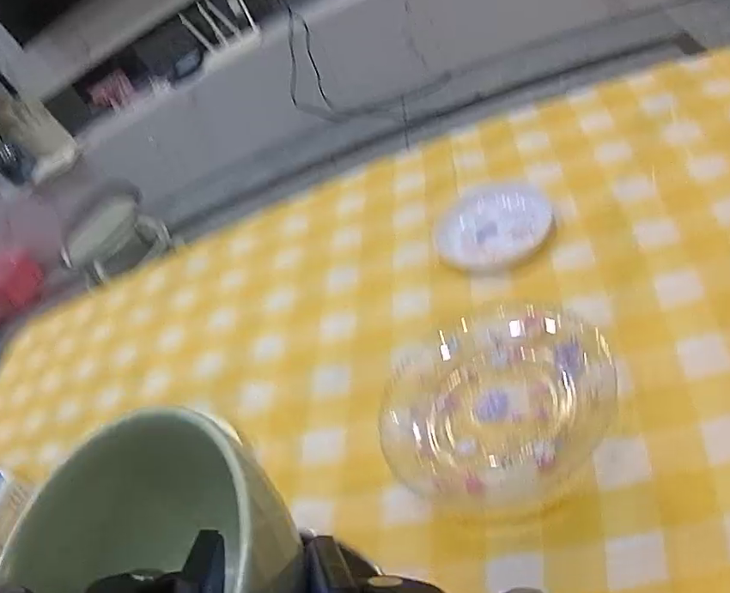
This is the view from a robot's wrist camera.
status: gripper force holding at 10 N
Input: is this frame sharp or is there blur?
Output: It's fairly soft and blurry overall, especially toward the background.
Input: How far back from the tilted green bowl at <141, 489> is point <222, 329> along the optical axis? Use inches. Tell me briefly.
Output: 15.3 in behind.
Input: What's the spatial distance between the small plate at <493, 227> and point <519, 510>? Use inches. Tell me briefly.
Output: Estimated: 8.8 in.
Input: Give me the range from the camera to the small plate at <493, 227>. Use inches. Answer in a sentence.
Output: It's roughly 18.3 in from the lens.
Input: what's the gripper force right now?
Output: The gripper force is holding at 10 N.
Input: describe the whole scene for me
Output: A table covered in a yellow and white checked cloth holds a clear plate with a floral pattern and a smaller whitish plate. A pale green bowl is tilted at the lower left, next to dark gripper parts. Behind the table there's a grey floor area with a dark cable and some blurry clutter.
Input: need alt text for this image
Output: Wrist camera view of a yellow and white checked tablecloth with two plates and a green bowl near the gripper.
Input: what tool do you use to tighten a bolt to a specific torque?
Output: a torque wrench
